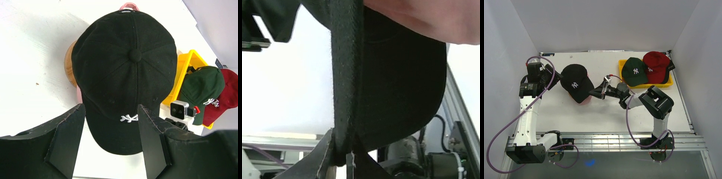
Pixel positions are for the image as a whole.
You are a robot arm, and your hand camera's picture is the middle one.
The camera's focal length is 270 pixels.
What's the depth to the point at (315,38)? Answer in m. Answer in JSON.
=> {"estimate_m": 0.670}
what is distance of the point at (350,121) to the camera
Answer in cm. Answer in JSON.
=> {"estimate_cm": 10.9}
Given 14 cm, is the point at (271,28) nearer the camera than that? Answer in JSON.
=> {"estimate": false}
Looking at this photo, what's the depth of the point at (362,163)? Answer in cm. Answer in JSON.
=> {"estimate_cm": 9.5}
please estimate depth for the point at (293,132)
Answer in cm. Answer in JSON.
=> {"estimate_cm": 85.7}
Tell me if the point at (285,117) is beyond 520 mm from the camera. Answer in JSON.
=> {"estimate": true}
